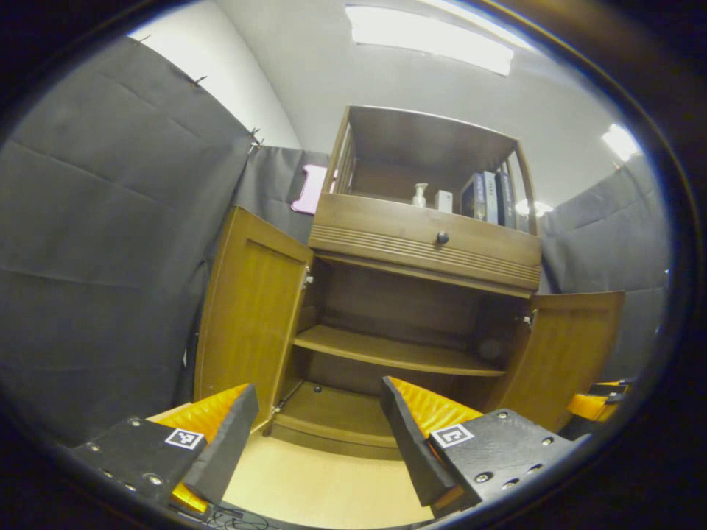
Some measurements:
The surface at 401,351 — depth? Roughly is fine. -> Approx. 24 inches.
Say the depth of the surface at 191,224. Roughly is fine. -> Approx. 33 inches.
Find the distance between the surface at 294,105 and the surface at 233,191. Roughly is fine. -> Approx. 55 inches.
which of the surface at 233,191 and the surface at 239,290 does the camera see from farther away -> The surface at 233,191.
